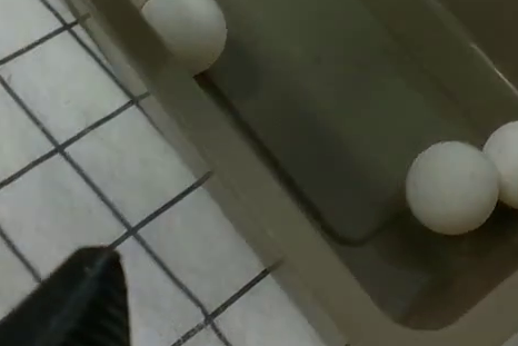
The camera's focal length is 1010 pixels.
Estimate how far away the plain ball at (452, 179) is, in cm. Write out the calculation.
Real size ~ 3.9 cm
Edge pixels: (452, 141), (452, 235)
Size in pixels = 235 - 141 = 94 px
Depth = focal length * real size / size in pixels = 1010 * 3.9 / 94 = 41.9 cm
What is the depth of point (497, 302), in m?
0.336
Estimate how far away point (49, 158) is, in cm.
41.8
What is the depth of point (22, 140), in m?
0.419
